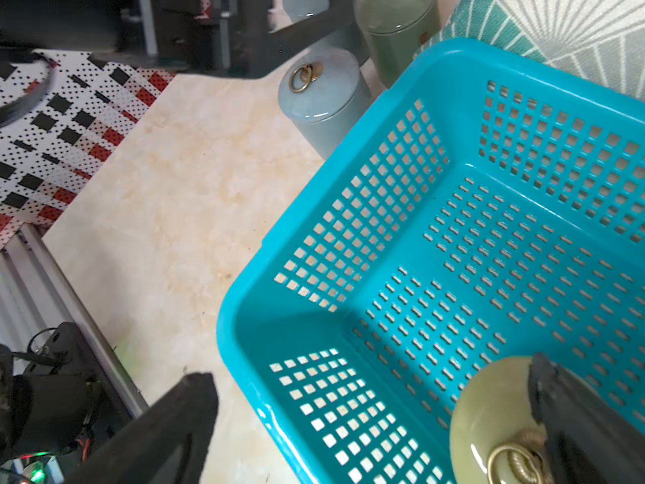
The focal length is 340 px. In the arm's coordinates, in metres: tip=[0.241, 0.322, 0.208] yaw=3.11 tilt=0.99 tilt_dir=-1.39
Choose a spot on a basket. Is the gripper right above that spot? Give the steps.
Basket: at (371, 218)
Spot straight below the gripper: (448, 401)
Gap right in the image ≈ -0.045 m
Gap up in the image ≈ 0.122 m
Image right, in the arm's axes = (cos(yaw), sin(yaw)) = (cos(3.11), sin(3.11)) = (-1.000, 0.032)
Image up, in the arm's axes = (-sin(yaw), cos(yaw)) = (-0.032, -1.000)
Move = gap right × image right + gap up × image up = -0.045 × (-1.000, 0.032) + 0.122 × (-0.032, -1.000) = (0.041, -0.123) m
Goal = tip + move = (0.241, 0.322) + (0.041, -0.123) = (0.282, 0.199) m
Length of the move = √(0.041² + (-0.123)²) = 0.130 m
Lined up (within 0.02 m)? 0.130 ≥ 0.02, so no
